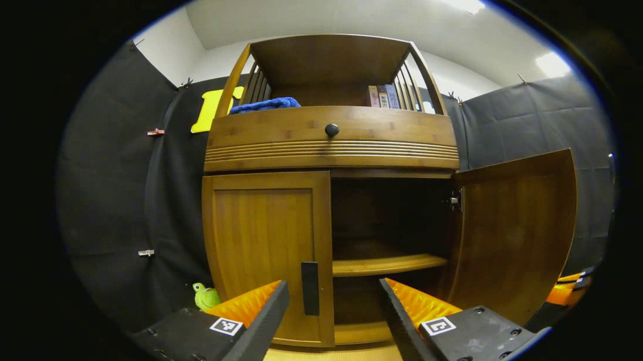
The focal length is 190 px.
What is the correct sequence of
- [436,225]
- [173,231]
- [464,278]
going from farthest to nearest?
1. [173,231]
2. [436,225]
3. [464,278]

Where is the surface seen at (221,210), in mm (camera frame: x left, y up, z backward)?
(215, -67, -356)

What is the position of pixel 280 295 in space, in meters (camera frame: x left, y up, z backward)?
(0.034, -0.099, -0.116)

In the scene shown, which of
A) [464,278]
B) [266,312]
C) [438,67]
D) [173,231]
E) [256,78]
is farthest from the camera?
[438,67]

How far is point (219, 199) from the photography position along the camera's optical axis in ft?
1.179

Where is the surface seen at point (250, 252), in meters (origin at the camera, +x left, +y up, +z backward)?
(0.150, -0.167, -0.344)

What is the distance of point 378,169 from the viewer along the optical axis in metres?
0.361

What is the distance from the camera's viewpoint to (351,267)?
1.143ft

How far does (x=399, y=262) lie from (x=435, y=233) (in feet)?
0.456

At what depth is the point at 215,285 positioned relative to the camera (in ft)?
1.076

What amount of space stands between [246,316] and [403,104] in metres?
0.769

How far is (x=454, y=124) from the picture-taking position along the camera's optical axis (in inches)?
40.70

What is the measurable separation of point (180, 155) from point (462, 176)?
45.70 inches

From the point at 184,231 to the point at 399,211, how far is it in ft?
3.434

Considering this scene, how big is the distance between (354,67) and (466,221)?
0.773 metres

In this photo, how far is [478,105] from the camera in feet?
3.070

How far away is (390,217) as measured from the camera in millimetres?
697

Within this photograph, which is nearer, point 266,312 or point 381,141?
point 266,312

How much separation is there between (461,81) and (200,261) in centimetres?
246.0

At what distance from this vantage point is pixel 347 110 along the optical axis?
1.250 ft

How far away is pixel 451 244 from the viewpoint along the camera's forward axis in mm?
315

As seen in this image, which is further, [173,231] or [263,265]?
[173,231]

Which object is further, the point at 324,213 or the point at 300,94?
the point at 300,94
